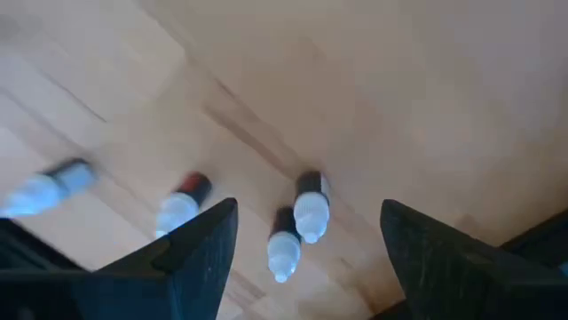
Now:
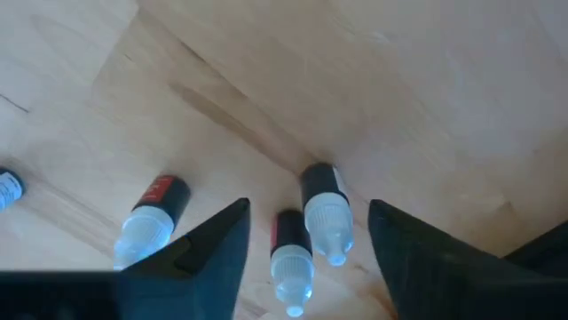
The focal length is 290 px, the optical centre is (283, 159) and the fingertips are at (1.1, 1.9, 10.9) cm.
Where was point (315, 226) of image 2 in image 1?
[301, 217]
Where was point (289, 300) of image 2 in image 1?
[277, 271]
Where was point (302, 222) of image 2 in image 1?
[292, 214]
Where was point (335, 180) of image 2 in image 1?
[320, 184]
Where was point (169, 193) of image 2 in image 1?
[196, 185]
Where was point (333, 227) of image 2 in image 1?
[314, 219]
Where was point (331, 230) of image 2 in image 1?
[313, 222]
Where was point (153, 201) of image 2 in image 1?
[184, 189]
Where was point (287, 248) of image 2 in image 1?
[281, 234]
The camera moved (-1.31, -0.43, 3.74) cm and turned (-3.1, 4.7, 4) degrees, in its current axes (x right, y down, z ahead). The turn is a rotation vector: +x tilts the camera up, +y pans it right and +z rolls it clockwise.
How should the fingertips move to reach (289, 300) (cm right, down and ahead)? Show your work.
In image 1: (277, 271)
Lens distortion: small
Corrected for the turn = (277, 271) rotated by (3.1, -4.7, -4) degrees = (261, 255)
Parallax in y = 255 − 300 = -45 px
Pixels from centre = 255 − 159 = 96 px
Depth = (focal length × move down − pixels from centre × move ahead) / parallax = (290 × (-0.43) − 96 × 3.74) / (-45) = (-124.7 − 359.04) / (-45) = -483.74 / (-45) = 10.7 cm
Right of the camera = (x − centre x) × depth / focal length = (289 − 283) × 10.7 / 290 = 0.2 cm
Down from the camera = (y − centre y) × depth / focal length = (300 − 159) × 10.7 / 290 = 5.2 cm
Offset = (right, down, depth) − fingertips = (0.2, 5.2, 10.7) − (1.1, 1.9, 10.9) = (-0.9, 3.3, -0.2) cm
If I closed now, would that point be between the fingertips? no
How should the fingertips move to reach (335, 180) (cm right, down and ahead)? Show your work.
In image 1: (320, 184)
Lens distortion: small
Corrected for the turn = (320, 184) rotated by (3.1, -4.7, -4) degrees = (297, 166)
Parallax in x = 297 − 335 = -38 px
Pixels from centre = 297 − 283 = 14 px
Depth = (focal length × move right − pixels from centre × move ahead) / parallax = (290 × (-1.31) − 14 × 3.74) / (-38) = (-379.9 − 52.36) / (-38) = -432.26 / (-38) = 11.4 cm
Right of the camera = (x − centre x) × depth / focal length = (335 − 283) × 11.4 / 290 = 2.0 cm
Down from the camera = (y − centre y) × depth / focal length = (180 − 159) × 11.4 / 290 = 0.8 cm
Offset = (right, down, depth) − fingertips = (2.0, 0.8, 11.4) − (1.1, 1.9, 10.9) = (0.9, -1.1, 0.5) cm
If I closed now, would that point be between the fingertips? maybe
